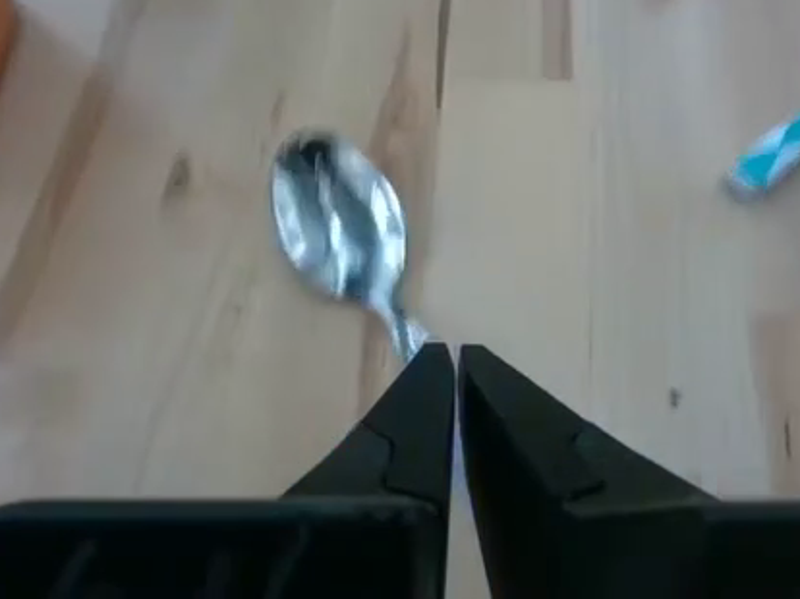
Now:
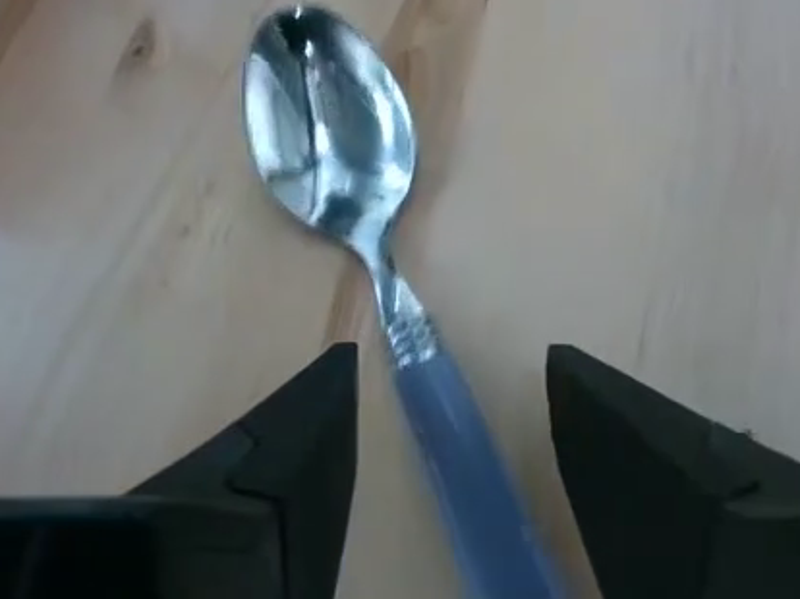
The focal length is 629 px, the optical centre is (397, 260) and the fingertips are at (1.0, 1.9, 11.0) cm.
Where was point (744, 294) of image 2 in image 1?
[656, 299]
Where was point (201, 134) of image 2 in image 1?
[239, 239]
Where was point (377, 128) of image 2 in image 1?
[376, 220]
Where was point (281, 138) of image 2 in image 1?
[305, 234]
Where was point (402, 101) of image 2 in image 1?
[392, 195]
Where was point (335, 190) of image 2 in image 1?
[350, 269]
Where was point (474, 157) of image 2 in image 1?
[449, 228]
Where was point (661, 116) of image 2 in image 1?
[579, 180]
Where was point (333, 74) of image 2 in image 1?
[338, 182]
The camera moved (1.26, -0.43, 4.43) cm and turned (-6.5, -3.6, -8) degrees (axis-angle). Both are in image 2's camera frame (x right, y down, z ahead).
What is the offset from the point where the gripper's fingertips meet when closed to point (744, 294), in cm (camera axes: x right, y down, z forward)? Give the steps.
Same point in image 1: (656, 299)
Lens distortion: small
With the camera's turn undone = (656, 299) rotated by (6.5, 3.6, 8) degrees = (699, 267)
Parallax in x = 699 - 744 = -45 px
Pixels from centre = 699 - 397 = 302 px
Depth = (focal length * move right - pixels from centre * move ahead) / parallax = (629 * 1.26 - 302 * 4.43) / (-45) = (792.54 - 1337.86) / (-45) = -545.32 / (-45) = 12.1 cm
Right of the camera = (x - centre x) * depth / focal length = (744 - 397) * 12.1 / 629 = 6.7 cm
Down from the camera = (y - centre y) * depth / focal length = (294 - 260) * 12.1 / 629 = 0.7 cm
Offset = (right, down, depth) - fingertips = (6.7, 0.7, 12.1) - (1.0, 1.9, 11.0) = (5.7, -1.2, 1.1) cm
Between the fingers? no
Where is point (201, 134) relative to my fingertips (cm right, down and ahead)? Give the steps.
Same point in image 1: (239, 239)
Lens distortion: small
With the camera's turn undone = (239, 239) rotated by (6.5, 3.6, 8) degrees = (288, 149)
Parallax in x = 288 - 201 = 87 px
Pixels from centre = 288 - 397 = -109 px
Depth = (focal length * move right - pixels from centre * move ahead) / parallax = (629 * 1.26 - (-109) * 4.43) / 87 = (792.54 - (-482.87)) / 87 = 1275.41 / 87 = 14.7 cm
Right of the camera = (x - centre x) * depth / focal length = (201 - 397) * 14.7 / 629 = -4.6 cm
Down from the camera = (y - centre y) * depth / focal length = (134 - 260) * 14.7 / 629 = -2.9 cm
Offset = (right, down, depth) - fingertips = (-4.6, -2.9, 14.7) - (1.0, 1.9, 11.0) = (-5.6, -4.8, 3.7) cm
Between the fingers? no
